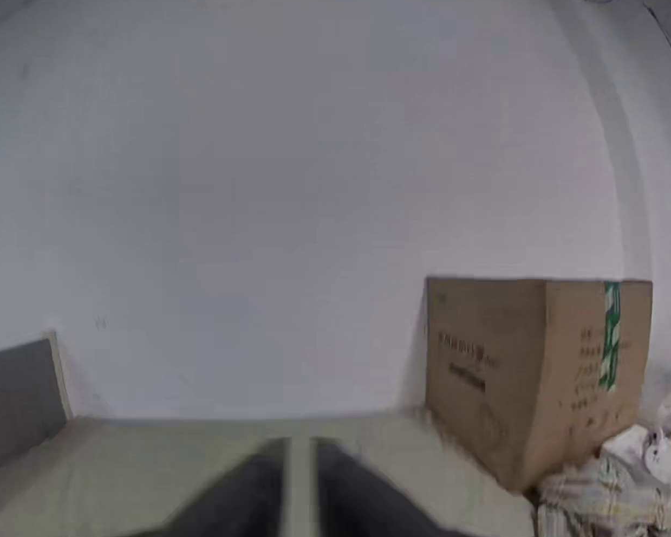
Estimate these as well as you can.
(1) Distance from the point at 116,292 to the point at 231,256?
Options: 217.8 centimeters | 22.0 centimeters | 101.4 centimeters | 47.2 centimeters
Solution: 47.2 centimeters
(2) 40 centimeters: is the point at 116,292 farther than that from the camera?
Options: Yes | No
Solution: Yes
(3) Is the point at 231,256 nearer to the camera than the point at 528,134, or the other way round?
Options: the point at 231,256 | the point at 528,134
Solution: the point at 231,256
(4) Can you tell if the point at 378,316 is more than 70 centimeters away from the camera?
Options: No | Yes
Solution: Yes
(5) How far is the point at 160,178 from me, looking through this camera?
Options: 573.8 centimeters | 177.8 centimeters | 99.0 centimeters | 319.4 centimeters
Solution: 99.0 centimeters
